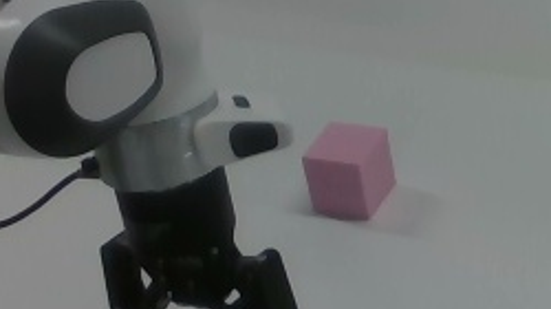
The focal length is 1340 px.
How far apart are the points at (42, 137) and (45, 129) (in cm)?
0.6
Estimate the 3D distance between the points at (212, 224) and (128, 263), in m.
0.100
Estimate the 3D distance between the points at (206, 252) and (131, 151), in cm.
9.7
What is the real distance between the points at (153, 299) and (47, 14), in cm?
26.3
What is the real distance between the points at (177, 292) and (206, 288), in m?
0.034
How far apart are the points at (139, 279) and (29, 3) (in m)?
0.283
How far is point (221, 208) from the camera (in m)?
0.906
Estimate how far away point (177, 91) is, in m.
0.853
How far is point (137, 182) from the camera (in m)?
0.864
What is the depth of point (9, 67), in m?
0.743
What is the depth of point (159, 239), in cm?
88.8
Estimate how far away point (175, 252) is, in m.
0.892
